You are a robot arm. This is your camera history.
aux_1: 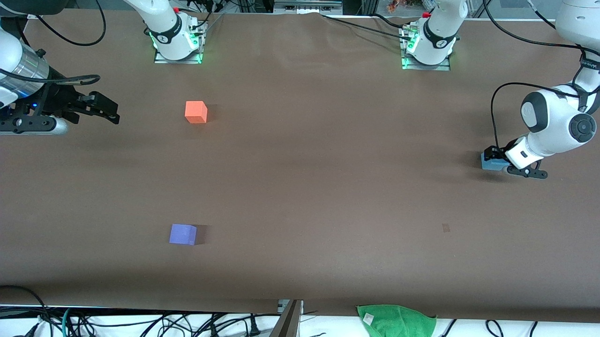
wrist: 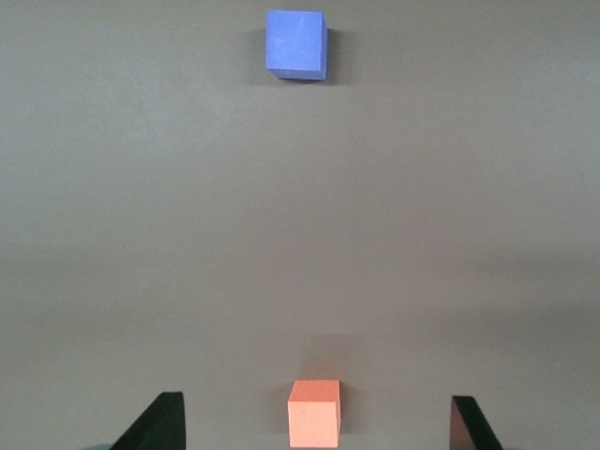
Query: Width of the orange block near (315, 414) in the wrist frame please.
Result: Measured across, the orange block near (315, 414) in the wrist frame comes to 0.066 m.
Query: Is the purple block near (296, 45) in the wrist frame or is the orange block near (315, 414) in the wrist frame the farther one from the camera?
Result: Of the two, the purple block near (296, 45) in the wrist frame and the orange block near (315, 414) in the wrist frame, the farther is the orange block.
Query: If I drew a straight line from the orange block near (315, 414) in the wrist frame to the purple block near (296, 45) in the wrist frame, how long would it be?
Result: The segment joining the orange block near (315, 414) in the wrist frame and the purple block near (296, 45) in the wrist frame has a length of 0.433 m.
